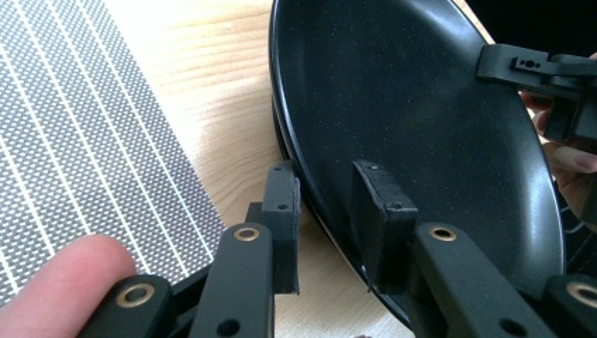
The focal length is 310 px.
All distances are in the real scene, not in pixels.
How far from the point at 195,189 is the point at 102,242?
0.089 meters

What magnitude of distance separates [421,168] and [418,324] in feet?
0.420

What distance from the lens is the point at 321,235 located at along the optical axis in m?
0.175

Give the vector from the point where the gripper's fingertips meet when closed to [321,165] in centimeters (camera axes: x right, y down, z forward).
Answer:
(0.0, -0.9, 1.2)

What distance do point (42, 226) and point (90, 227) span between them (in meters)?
0.015

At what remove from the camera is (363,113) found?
0.172 meters

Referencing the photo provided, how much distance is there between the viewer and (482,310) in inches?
1.95

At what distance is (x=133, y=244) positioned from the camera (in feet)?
0.418

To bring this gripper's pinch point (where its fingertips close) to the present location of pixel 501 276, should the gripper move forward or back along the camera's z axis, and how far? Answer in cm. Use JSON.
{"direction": "back", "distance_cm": 5.7}

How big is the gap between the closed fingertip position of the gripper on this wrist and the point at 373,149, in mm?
65

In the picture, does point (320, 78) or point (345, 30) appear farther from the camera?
point (345, 30)

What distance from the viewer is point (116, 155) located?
0.138 metres

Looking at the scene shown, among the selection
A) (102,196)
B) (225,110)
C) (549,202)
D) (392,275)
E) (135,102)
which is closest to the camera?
(392,275)

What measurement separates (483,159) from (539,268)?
7.3 cm

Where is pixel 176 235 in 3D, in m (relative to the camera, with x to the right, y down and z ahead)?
(-0.055, 0.030, 0.137)

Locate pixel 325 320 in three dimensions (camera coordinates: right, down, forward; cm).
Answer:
(1.4, 7.8, 15.6)

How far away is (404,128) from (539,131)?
0.432ft

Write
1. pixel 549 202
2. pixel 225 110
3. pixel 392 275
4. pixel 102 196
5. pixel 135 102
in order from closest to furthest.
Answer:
pixel 392 275 → pixel 102 196 → pixel 135 102 → pixel 225 110 → pixel 549 202

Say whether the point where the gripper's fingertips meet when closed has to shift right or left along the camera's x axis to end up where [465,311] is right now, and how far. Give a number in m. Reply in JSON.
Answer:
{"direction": "right", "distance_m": 0.018}

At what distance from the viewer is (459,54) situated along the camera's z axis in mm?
218

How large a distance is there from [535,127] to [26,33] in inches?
13.04

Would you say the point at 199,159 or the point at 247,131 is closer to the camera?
the point at 199,159

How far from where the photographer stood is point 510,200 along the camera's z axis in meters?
0.200

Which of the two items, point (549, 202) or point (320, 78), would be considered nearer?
point (320, 78)

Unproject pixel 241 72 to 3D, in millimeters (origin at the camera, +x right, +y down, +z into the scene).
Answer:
(-36, -61, 194)

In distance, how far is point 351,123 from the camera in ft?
0.535

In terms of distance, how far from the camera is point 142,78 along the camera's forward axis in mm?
160
